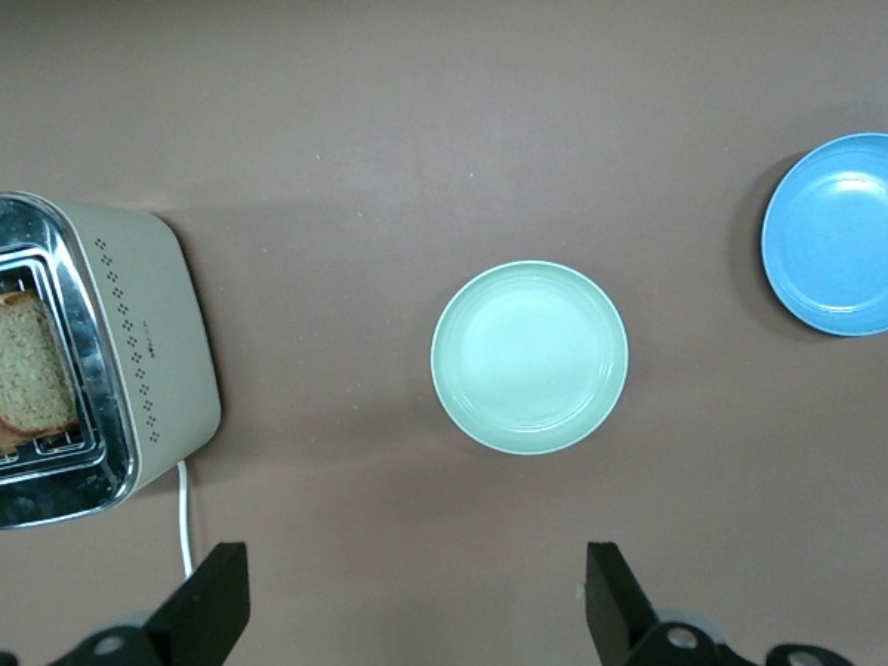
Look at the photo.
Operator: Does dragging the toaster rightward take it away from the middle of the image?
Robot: no
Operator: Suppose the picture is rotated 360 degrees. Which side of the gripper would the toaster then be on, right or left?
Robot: left
